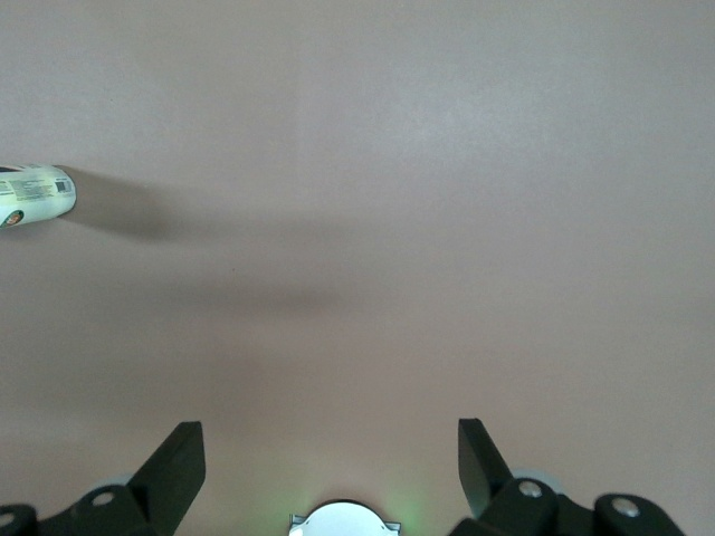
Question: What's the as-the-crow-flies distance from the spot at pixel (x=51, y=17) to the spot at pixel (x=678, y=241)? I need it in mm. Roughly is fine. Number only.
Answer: 892

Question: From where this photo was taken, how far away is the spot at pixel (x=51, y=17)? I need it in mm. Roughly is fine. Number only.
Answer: 554

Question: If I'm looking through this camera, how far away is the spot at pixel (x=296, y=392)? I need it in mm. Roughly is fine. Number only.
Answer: 671

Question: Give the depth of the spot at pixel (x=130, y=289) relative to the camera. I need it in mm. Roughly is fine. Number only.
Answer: 639

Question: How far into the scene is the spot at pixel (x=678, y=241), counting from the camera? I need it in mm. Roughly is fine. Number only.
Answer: 599

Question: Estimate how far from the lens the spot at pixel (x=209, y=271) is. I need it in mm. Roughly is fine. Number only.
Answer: 629

